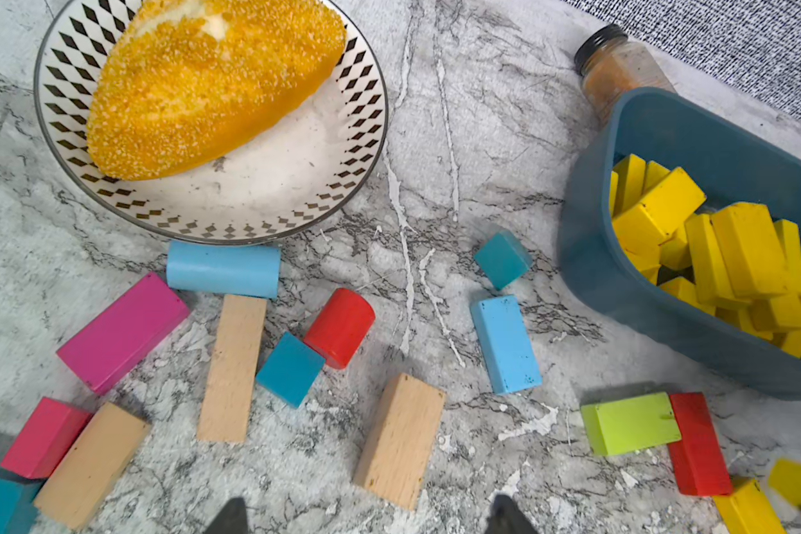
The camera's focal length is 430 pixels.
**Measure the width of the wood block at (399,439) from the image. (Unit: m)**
Approximately 0.034 m.

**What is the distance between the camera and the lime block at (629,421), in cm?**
The lime block at (629,421) sits about 27.3 cm away.

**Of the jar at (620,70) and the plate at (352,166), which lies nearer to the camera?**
It looks like the plate is nearer.

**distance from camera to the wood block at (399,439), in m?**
I'd estimate 0.226 m.

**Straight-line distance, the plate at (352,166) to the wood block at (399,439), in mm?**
156 mm

